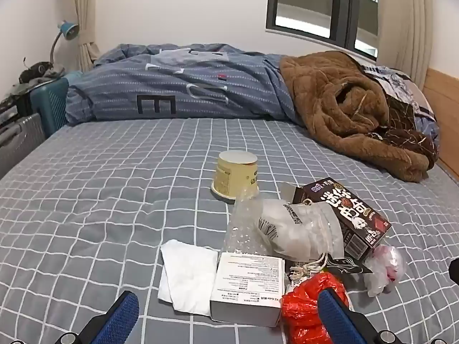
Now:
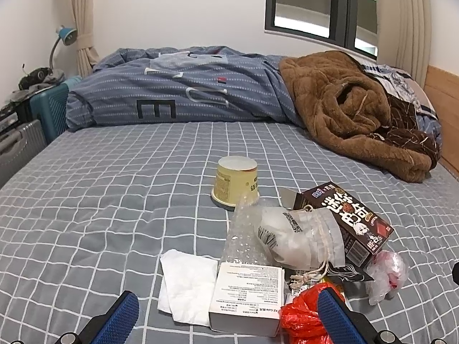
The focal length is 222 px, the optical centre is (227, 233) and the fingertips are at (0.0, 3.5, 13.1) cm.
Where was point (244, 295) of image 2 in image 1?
[245, 284]
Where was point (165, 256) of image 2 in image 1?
[165, 246]
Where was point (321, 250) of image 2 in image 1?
[320, 242]
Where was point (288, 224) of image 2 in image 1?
[289, 216]
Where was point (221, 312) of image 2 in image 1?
[222, 300]
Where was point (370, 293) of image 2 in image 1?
[368, 286]
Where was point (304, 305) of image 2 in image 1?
[305, 294]
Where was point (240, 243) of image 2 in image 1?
[240, 234]
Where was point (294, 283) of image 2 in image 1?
[294, 274]
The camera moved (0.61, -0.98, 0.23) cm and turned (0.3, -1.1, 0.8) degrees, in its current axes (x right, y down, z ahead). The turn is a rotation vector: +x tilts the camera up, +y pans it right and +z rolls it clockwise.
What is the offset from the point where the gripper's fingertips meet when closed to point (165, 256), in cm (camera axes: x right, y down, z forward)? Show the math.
In image 1: (165, 246)
Lens distortion: small
With the camera's turn undone = (165, 246) rotated by (-0.3, 1.1, -0.8) degrees = (170, 248)
Parallax in y = 248 - 256 = -8 px, too small to triangulate
Depth ≈ 27.3 cm
Right of the camera ≈ -7.9 cm
Down from the camera ≈ 3.0 cm
From the fingertips = (right, down, depth) - fingertips = (-7.9, 3.0, 27.3) - (0.0, 3.5, 13.1) = (-7.9, -0.5, 14.2) cm
Between the fingers? no
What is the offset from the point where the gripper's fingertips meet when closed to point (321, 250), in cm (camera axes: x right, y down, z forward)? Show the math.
In image 1: (320, 242)
Lens distortion: small
With the camera's turn undone = (320, 242) rotated by (-0.3, 1.1, -0.8) degrees = (325, 242)
Parallax in y = 242 - 250 = -8 px, too small to triangulate
Depth ≈ 25.3 cm
Right of the camera ≈ 11.5 cm
Down from the camera ≈ 2.1 cm
From the fingertips = (right, down, depth) - fingertips = (11.5, 2.1, 25.3) - (0.0, 3.5, 13.1) = (11.5, -1.4, 12.2) cm
Between the fingers? no
